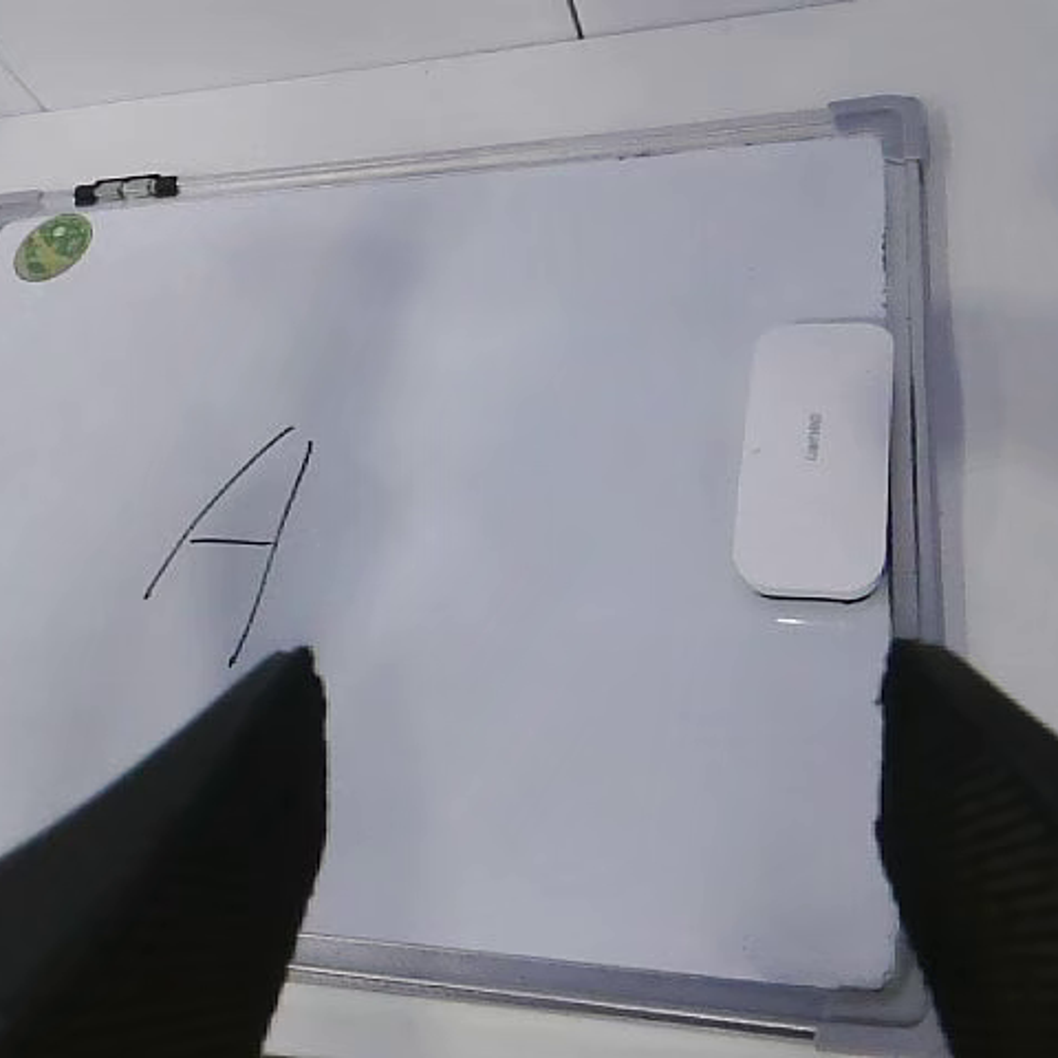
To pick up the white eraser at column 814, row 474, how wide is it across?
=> To fit around the white eraser at column 814, row 474, the fingers should spread 59 mm.
